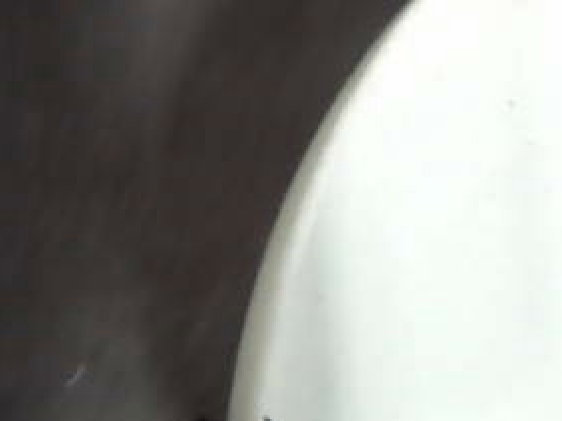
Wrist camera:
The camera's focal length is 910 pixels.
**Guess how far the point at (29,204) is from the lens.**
Its depth is about 178mm.

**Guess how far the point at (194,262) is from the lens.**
Its depth is about 188mm.

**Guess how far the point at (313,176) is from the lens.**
Its depth is about 111mm.

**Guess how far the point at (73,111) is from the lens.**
Its depth is about 183mm.

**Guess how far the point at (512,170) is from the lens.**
Its depth is about 152mm.

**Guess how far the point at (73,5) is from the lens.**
Its depth is about 186mm.

